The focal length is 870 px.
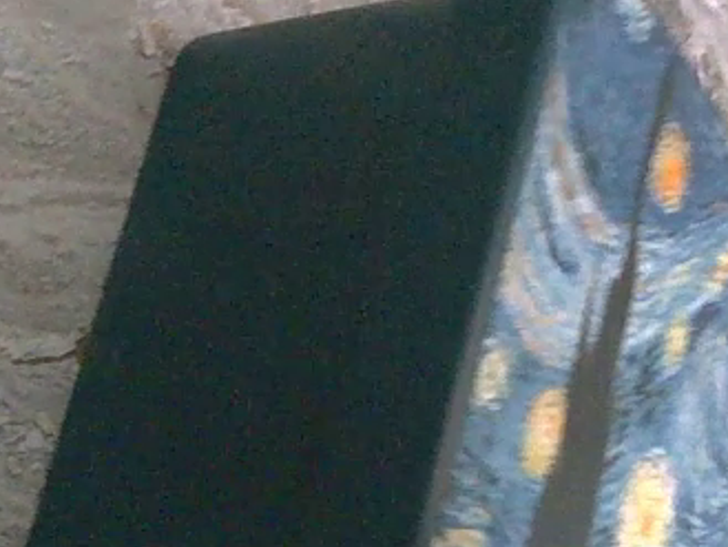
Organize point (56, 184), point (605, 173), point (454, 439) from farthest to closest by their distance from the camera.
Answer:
point (56, 184), point (605, 173), point (454, 439)

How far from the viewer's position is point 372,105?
0.115 metres

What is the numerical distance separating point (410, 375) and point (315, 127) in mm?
41

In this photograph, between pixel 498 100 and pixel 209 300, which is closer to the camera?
pixel 498 100

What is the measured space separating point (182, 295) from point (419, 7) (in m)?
0.052

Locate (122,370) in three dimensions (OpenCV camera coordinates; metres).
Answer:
(-0.037, 0.015, 0.132)

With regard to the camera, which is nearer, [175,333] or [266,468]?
[266,468]

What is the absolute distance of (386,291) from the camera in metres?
0.103

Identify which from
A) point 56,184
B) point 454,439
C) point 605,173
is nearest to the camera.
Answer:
point 454,439

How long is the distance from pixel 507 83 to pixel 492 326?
2.9 centimetres

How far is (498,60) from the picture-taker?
10.5cm

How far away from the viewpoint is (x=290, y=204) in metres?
0.119

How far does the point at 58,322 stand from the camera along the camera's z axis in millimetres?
138

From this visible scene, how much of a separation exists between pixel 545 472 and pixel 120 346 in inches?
2.67

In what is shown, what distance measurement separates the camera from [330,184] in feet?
0.378

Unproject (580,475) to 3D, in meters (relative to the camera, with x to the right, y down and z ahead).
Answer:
(0.029, 0.027, 0.115)

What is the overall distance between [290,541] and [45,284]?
63mm

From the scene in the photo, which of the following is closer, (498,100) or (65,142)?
(498,100)

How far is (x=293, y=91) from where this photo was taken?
12.7 cm

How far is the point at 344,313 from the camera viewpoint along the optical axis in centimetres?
10.6

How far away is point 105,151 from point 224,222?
0.030 m

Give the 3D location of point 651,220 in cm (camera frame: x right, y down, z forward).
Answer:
(4.1, -0.7, 12.5)

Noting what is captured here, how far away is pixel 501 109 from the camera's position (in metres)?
0.102
